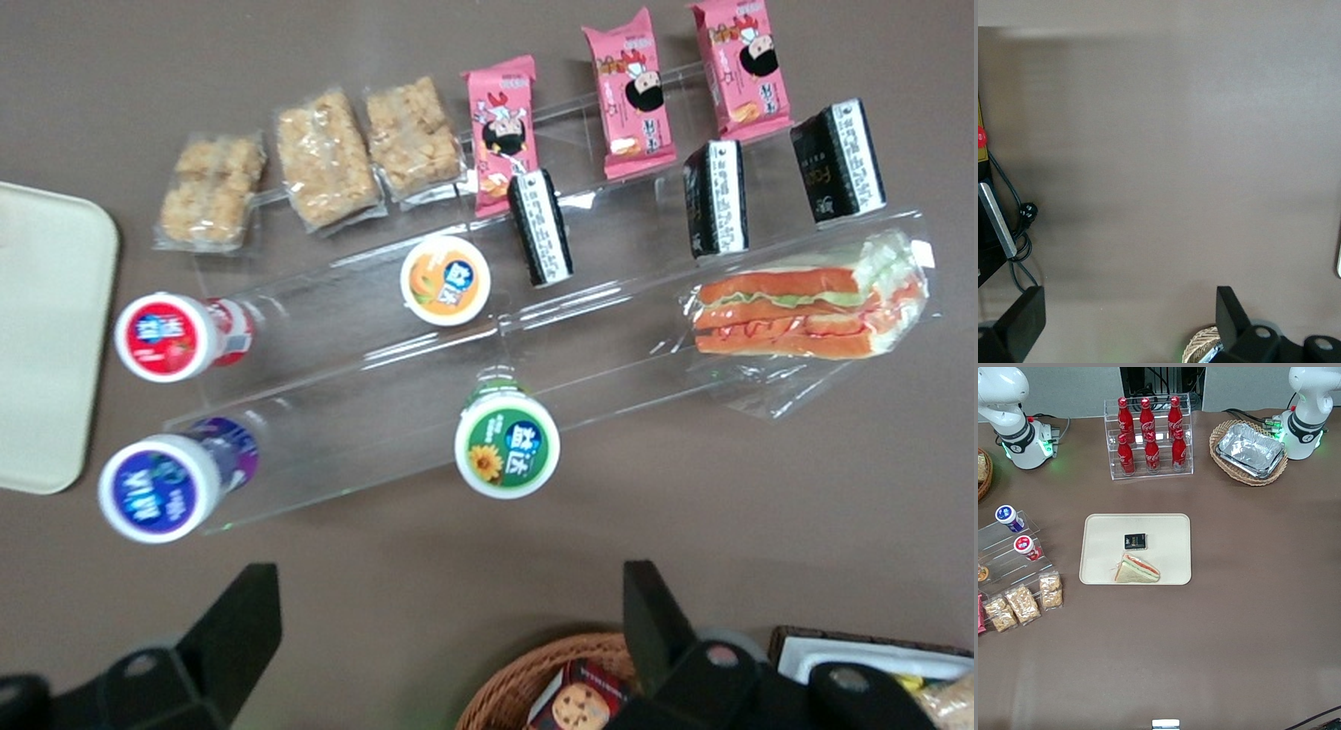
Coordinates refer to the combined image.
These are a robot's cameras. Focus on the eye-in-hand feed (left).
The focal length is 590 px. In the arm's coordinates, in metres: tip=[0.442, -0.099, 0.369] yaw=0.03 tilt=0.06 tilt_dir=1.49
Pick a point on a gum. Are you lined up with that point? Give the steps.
Gum: pixel (509, 442)
Spot straight below the gripper: (475, 448)
Gap right in the picture ≈ 0.017 m
Gap up in the picture ≈ 0.003 m
Picture right, in the arm's axes = (cos(yaw), sin(yaw)) = (cos(0.03), sin(0.03)) = (1.000, 0.030)
Picture up, in the arm's axes = (-sin(yaw), cos(yaw)) = (-0.030, 1.000)
Move = gap right × picture right + gap up × picture up = 0.017 × (1.000, 0.030) + 0.003 × (-0.030, 1.000) = (0.017, 0.004) m
Target = tip + move = (0.442, -0.099) + (0.017, 0.004) = (0.459, -0.095) m
Length of the move = √(0.017² + 0.004²) = 0.017 m
Lined up (within 0.02 m)? 0.017 < 0.02, so yes
